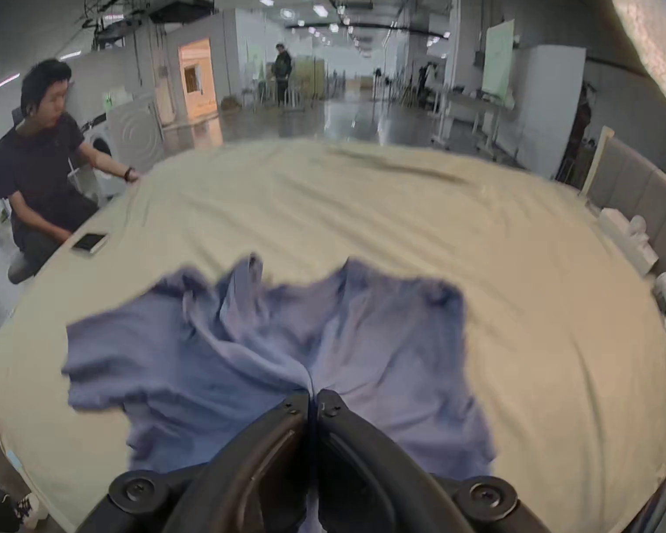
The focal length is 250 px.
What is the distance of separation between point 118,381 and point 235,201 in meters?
0.405

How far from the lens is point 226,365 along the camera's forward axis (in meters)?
0.213

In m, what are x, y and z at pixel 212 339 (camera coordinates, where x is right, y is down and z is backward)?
(-0.123, 0.074, -0.226)

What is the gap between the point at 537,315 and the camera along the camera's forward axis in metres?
0.291

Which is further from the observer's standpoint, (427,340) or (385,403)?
(427,340)

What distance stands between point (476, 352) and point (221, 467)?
289 mm

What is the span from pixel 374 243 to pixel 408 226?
0.089m

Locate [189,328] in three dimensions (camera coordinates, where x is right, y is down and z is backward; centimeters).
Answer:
(-16.2, 6.8, -24.4)

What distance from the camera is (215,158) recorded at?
29.45 inches

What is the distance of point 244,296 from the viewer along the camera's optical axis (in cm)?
27.2

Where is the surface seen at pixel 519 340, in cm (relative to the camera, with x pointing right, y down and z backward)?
(24.9, 9.2, -26.2)

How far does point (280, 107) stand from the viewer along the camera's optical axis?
4770 millimetres

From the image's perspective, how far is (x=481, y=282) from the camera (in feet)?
1.104

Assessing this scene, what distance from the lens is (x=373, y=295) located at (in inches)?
11.45

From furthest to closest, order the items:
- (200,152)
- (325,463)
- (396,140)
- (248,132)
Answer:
(248,132), (396,140), (200,152), (325,463)

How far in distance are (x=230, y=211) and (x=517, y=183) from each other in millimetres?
927

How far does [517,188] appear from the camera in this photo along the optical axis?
67.3 centimetres

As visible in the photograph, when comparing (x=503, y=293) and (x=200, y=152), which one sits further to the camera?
(x=200, y=152)

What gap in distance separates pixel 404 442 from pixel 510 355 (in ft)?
0.594

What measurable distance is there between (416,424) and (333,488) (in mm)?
149

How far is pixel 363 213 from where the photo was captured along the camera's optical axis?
457 millimetres

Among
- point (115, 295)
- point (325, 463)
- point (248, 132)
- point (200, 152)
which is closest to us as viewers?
point (325, 463)

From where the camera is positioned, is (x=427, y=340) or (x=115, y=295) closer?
(x=427, y=340)
